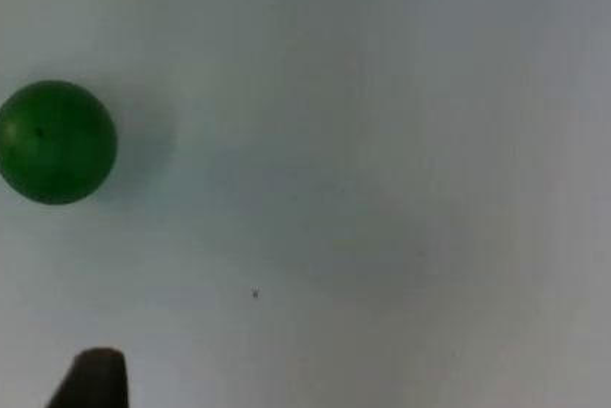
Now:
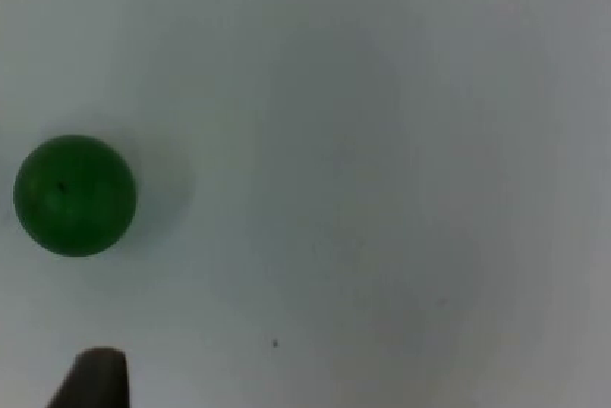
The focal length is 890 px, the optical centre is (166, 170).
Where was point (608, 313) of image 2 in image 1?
[585, 264]
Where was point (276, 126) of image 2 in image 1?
[258, 75]
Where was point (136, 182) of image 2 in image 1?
[116, 131]
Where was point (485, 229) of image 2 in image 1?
[465, 180]
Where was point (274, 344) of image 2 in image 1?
[253, 293]
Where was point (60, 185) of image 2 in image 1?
[38, 131]
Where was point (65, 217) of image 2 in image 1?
[43, 164]
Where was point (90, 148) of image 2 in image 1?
[68, 94]
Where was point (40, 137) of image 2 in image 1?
[18, 83]
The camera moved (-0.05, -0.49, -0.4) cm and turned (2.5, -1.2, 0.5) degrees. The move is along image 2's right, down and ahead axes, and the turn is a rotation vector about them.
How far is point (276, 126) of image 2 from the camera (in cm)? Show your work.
Match in image 1: (258, 75)
Lens distortion: small
With the camera's turn undone = (258, 75) rotated by (-2.5, 1.2, -0.5) degrees = (276, 113)
Parallax in y = 113 - 126 = -13 px
Pixels from centre = 113 - 170 = -57 px
Depth = (focal length × move down - pixels from centre × move ahead) / parallax = (890 × (-0.49) - (-57) × (-0.4)) / (-13) = (-436.1 - 22.8) / (-13) = -458.9 / (-13) = 35.3 cm
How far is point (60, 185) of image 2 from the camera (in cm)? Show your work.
Match in image 1: (38, 131)
Lens distortion: small
With the camera's turn undone = (38, 131) rotated by (-2.5, 1.2, -0.5) degrees = (57, 171)
Parallax in y = 171 - 185 = -14 px
Pixels from centre = 171 - 170 = 1 px
Depth = (focal length × move down - pixels from centre × move ahead) / parallax = (890 × (-0.49) - 1 × (-0.4)) / (-14) = (-436.1 - (-0.4)) / (-14) = -435.7 / (-14) = 31.1 cm
